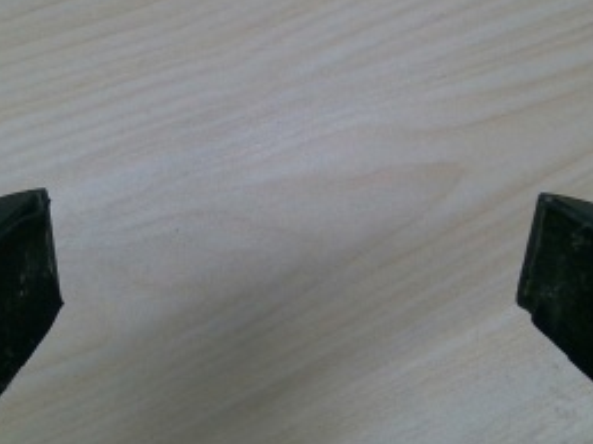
Q: Find the depth of the surface at <95, 140>.
A: Relative to the camera, the surface at <95, 140> sits at a depth of 0.169 m.
Q: Quick check: how far is the surface at <216, 289> from the surface at <172, 17>?
A: distance from the surface at <216, 289> to the surface at <172, 17> is roughly 0.106 m
Q: I'd like the distance from the camera to the surface at <381, 282>.
A: The scene depth at the surface at <381, 282> is 0.169 m.
Q: If I'm looking through this camera, how far away is the surface at <85, 62>?
A: In this image, the depth of the surface at <85, 62> is roughly 0.176 m.
Q: In terms of distance from the camera, by what margin does the surface at <172, 17> exceed the surface at <51, 385>?
A: The extra depth of the surface at <172, 17> over the surface at <51, 385> is 0.039 m.
Q: How much distance lies between the surface at <85, 62> and the surface at <381, 282>, point to point?
A: The surface at <381, 282> lies at a distance from the surface at <85, 62> of about 0.132 m.
Q: Is the surface at <216, 289> less than 0.07 m from the camera? Yes or no?
A: No
